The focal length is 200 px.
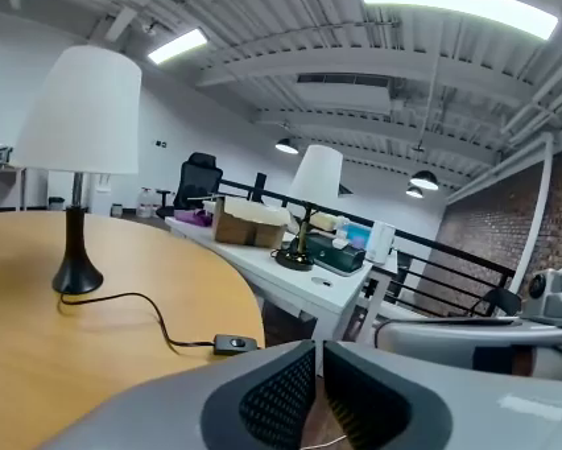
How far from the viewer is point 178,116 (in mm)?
3513

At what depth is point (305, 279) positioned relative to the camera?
0.545 m

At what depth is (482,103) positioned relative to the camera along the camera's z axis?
1547 millimetres

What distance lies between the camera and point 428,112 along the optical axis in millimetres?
1871

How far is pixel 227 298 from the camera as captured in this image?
0.388 metres

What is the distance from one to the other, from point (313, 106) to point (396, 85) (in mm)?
1802

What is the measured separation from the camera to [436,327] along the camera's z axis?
0.261ft

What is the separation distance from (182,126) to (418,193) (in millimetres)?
5429

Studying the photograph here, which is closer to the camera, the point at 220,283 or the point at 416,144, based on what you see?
the point at 220,283

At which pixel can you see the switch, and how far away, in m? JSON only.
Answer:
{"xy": [239, 343], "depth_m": 0.240}

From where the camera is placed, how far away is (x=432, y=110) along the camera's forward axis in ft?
6.740

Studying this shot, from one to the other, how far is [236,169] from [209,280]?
4.979 metres

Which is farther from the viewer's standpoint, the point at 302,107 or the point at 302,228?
the point at 302,107

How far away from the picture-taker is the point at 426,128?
279.8 centimetres

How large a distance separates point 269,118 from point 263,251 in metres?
4.805

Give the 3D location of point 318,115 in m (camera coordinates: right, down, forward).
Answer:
(0.737, -2.385, 4.002)

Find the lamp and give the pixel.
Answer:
[78, 116]

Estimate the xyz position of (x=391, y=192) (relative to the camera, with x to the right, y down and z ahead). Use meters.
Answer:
(2.790, -0.903, 4.591)
